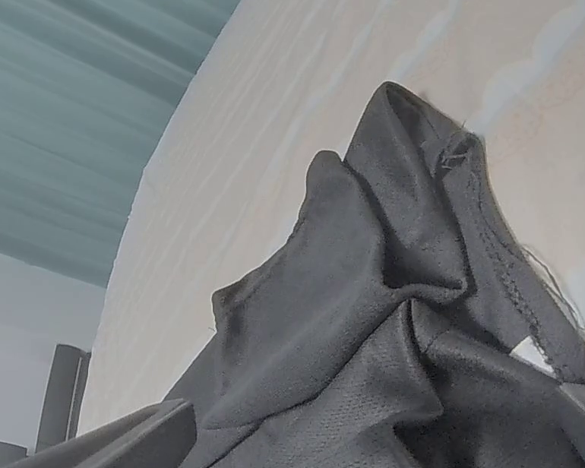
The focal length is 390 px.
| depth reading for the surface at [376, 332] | 13 centimeters |
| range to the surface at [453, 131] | 14 centimeters |
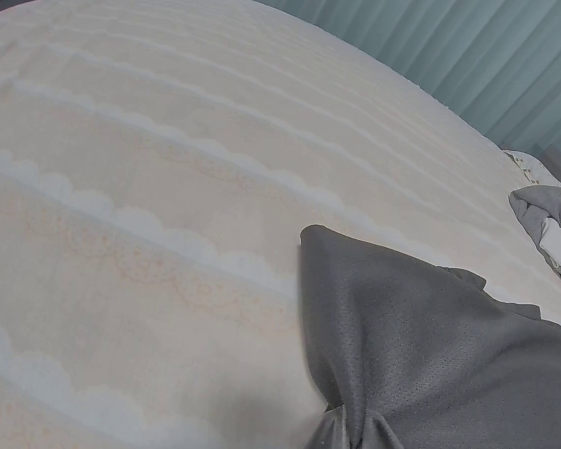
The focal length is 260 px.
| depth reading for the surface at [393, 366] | 10 centimeters |
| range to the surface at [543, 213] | 35 centimeters |
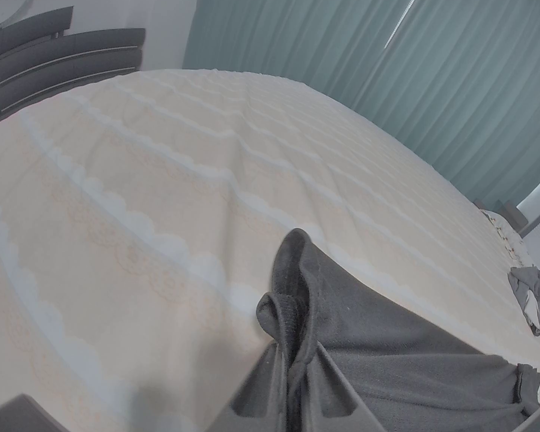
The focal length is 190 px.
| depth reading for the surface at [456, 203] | 58 centimeters |
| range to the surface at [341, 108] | 87 centimeters |
